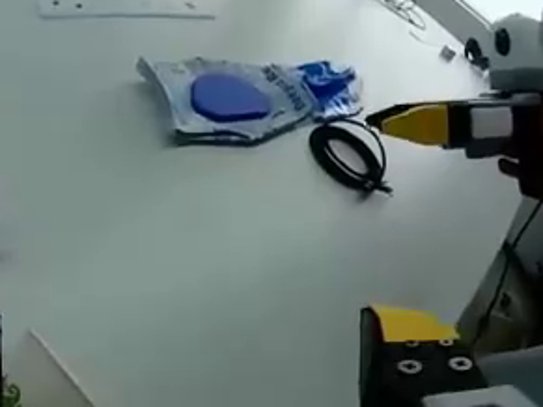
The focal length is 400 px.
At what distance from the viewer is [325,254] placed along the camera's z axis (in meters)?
0.378

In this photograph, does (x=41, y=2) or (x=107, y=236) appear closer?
(x=107, y=236)

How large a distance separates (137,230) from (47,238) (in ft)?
0.232

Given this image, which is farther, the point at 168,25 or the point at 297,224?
the point at 168,25

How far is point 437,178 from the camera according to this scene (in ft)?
1.962

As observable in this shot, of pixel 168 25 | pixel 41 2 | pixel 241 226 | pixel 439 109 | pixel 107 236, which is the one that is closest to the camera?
pixel 439 109

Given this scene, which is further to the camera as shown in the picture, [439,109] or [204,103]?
[204,103]

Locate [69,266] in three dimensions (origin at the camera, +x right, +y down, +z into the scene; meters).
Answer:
(-0.138, 0.048, 0.248)

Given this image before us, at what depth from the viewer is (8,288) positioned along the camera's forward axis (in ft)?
0.704

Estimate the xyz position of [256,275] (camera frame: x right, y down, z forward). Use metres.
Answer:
(-0.011, 0.060, 0.326)

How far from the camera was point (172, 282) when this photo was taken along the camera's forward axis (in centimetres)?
28.4

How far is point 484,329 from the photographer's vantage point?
164.7 cm

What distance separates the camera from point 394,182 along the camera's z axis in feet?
1.716

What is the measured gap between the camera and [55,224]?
0.260 metres

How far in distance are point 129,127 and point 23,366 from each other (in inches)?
10.19

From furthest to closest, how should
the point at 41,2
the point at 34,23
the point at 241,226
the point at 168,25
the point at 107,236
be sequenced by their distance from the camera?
the point at 168,25, the point at 41,2, the point at 34,23, the point at 241,226, the point at 107,236

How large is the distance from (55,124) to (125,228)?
125 millimetres

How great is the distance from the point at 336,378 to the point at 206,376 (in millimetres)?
112

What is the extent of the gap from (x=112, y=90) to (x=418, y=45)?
42.12 inches

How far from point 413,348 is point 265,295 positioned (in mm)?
229

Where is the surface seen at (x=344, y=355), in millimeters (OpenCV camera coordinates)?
(67, 130, 317)

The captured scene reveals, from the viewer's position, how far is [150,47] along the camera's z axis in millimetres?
453

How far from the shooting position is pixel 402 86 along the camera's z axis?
786 mm
